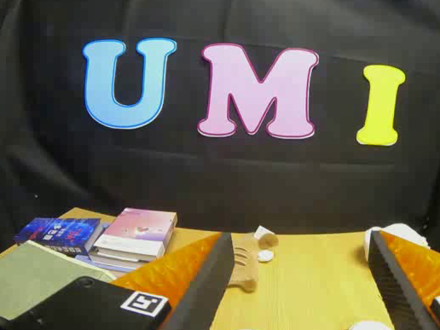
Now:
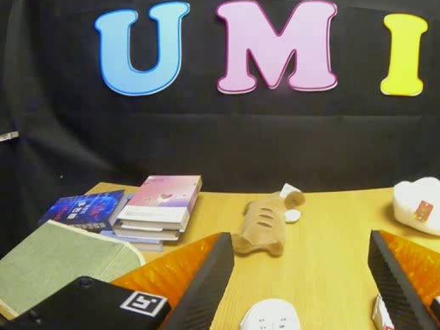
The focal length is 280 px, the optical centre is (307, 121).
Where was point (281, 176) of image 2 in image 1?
[256, 219]
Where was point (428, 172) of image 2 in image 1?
[399, 219]
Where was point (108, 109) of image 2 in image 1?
[89, 138]
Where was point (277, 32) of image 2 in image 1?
[259, 79]
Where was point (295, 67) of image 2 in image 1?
[274, 115]
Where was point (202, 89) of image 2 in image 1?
[182, 130]
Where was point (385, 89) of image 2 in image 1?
[360, 138]
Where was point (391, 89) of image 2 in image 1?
[367, 139]
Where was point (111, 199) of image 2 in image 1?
[87, 226]
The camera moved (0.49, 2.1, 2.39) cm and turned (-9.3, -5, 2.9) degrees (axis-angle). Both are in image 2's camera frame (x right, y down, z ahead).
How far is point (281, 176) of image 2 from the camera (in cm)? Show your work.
Same point in image 1: (256, 219)
Lens distortion: too large to triangulate
Depth: about 89.4 cm
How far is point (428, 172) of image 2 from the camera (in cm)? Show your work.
Same point in image 1: (399, 219)
Lens distortion: too large to triangulate
Depth: about 97.2 cm
